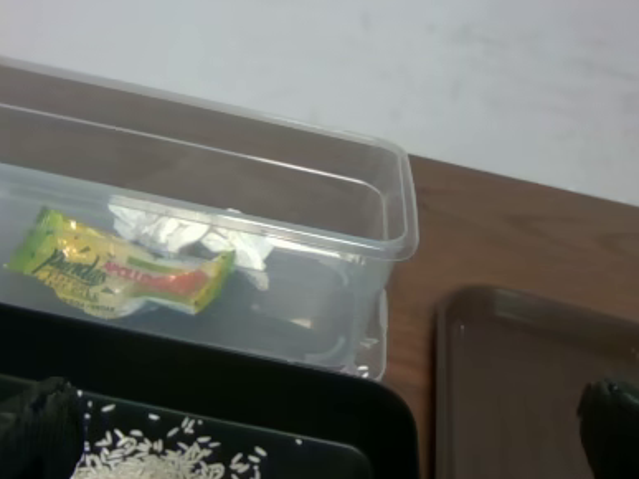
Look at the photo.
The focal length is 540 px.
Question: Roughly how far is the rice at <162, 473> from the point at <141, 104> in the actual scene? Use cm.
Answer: About 22.8 centimeters.

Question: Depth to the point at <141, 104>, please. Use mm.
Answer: Depth: 355 millimeters.

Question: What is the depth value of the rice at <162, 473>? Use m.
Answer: That's 0.248 meters.

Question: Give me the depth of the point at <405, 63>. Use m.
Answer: Close to 0.572 meters.

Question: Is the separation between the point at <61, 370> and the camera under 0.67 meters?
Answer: Yes

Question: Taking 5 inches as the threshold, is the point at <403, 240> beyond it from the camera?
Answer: Yes

